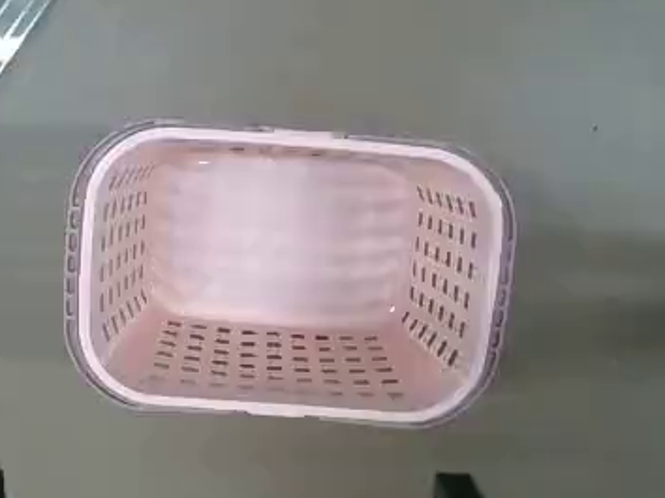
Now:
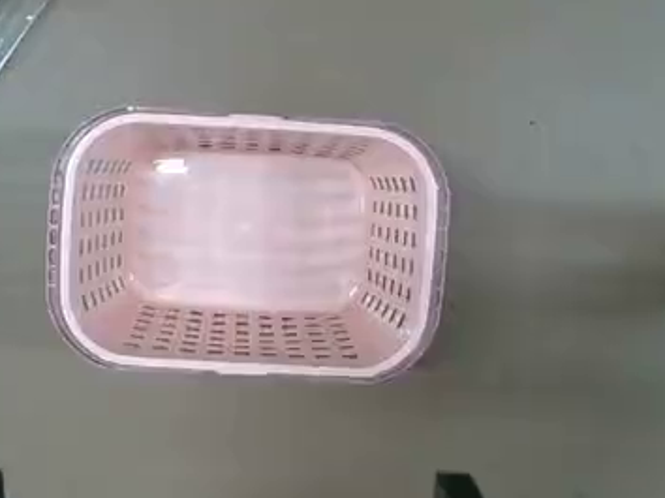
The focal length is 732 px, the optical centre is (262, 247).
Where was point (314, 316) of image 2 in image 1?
[351, 335]
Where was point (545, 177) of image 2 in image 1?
[609, 188]
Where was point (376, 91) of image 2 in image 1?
[426, 89]
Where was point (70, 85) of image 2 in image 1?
[88, 78]
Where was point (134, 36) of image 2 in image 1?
[159, 24]
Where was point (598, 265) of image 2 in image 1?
[661, 284]
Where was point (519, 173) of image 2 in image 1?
[580, 183]
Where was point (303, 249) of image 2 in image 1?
[341, 261]
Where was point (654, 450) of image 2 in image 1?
out of view
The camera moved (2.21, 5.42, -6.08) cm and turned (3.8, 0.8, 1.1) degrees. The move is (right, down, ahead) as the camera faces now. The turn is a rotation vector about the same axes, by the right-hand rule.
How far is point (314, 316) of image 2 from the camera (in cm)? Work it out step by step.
Match in image 1: (351, 335)
Lens distortion: small
Corrected for the turn = (351, 335) rotated by (-3.8, -0.8, -1.1) degrees = (344, 383)
Disparity in y = 383 − 316 = 67 px
Pixels from centre = 383 − 247 = 136 px
Depth = (focal length × move down − pixels from centre × move ahead) / disparity = (732 × 5.42 − 136 × (-6.08)) / 67 = (3967.44 − (-826.88)) / 67 = 4794.32 / 67 = 71.6 cm
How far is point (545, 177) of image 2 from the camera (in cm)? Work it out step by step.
Match in image 1: (609, 188)
Lens distortion: small
Corrected for the turn = (609, 188) rotated by (-3.8, -0.8, -1.1) degrees = (595, 230)
Disparity in y = 230 − 177 = 53 px
Pixels from centre = 230 − 247 = -17 px
Depth = (focal length × move down − pixels from centre × move ahead) / disparity = (732 × 5.42 − (-17) × (-6.08)) / 53 = (3967.44 − 103.36) / 53 = 3864.08 / 53 = 72.9 cm
